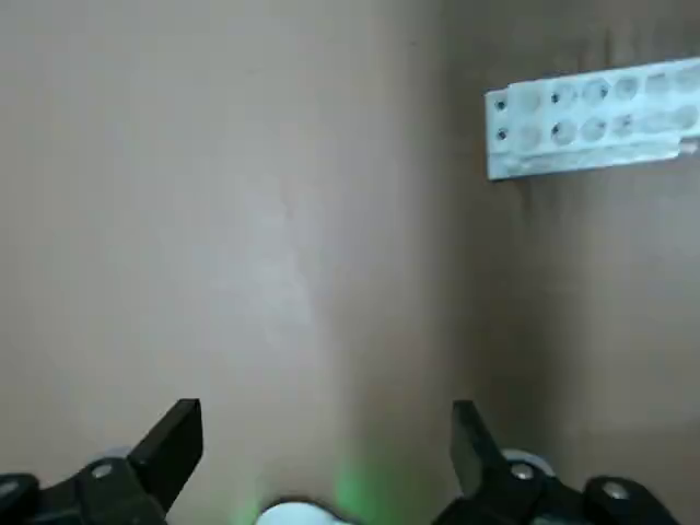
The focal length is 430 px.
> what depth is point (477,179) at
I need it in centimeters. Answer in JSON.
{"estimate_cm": 52.2}
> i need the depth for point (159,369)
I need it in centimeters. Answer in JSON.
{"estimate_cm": 63.6}
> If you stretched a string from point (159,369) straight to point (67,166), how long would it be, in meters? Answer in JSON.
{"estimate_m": 0.309}
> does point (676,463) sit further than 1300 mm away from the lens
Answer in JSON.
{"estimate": false}
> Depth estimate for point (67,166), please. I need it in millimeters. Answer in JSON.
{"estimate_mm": 550}
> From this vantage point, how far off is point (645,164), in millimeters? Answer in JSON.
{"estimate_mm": 505}
